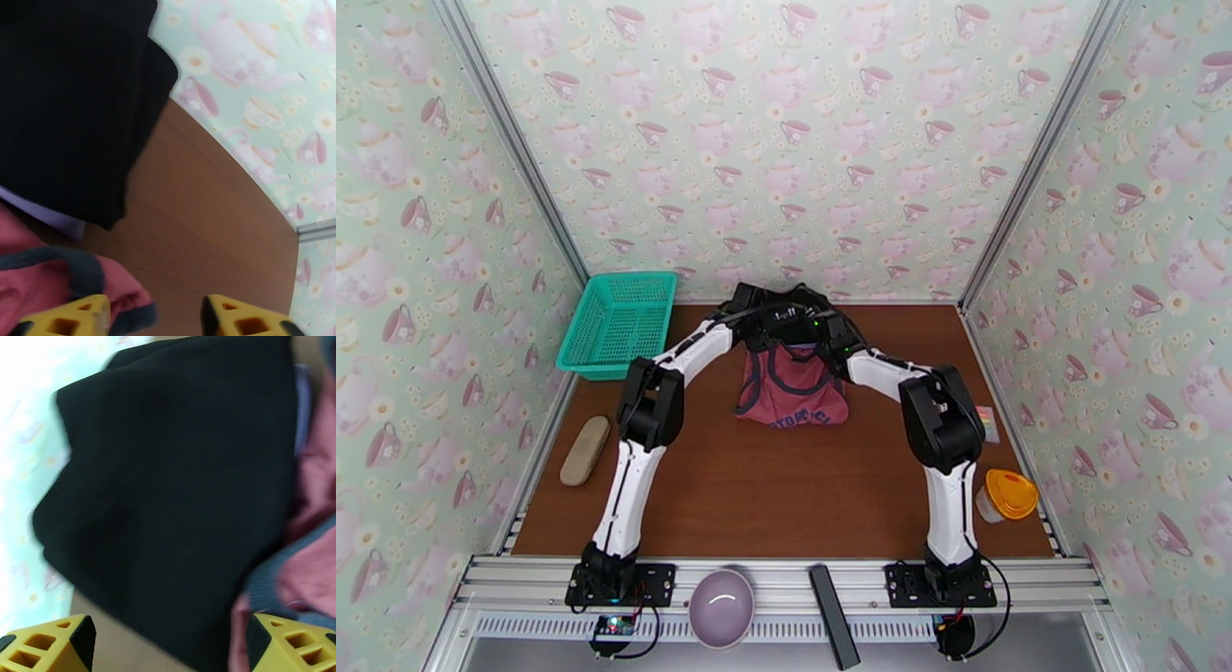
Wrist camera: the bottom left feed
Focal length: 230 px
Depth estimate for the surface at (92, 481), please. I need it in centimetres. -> Depth: 15.7 cm.
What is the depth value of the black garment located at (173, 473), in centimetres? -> 13.0 cm, roughly.
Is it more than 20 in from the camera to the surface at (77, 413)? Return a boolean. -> False
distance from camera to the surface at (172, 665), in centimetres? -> The depth is 16.8 cm.
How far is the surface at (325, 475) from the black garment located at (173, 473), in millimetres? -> Estimated: 87 mm.
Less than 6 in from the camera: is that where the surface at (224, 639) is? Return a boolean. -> True
